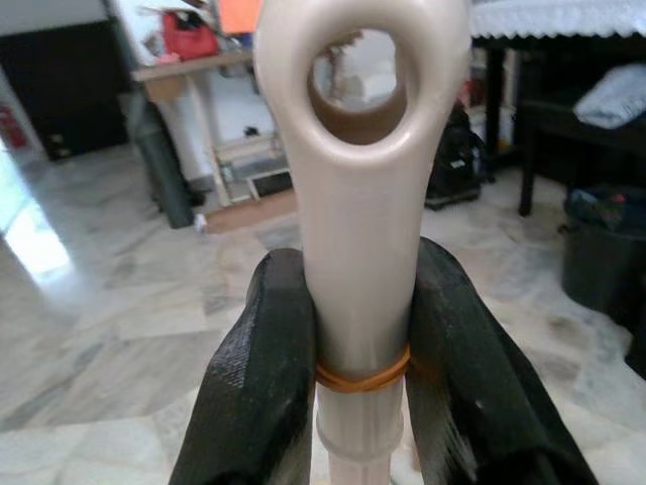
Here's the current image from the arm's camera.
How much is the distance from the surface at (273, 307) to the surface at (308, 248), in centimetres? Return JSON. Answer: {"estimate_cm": 1.2}
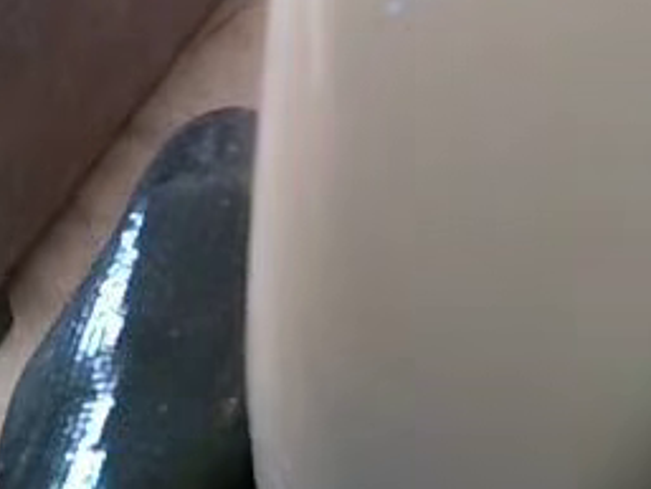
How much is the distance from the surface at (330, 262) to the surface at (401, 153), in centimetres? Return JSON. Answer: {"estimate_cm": 0.8}
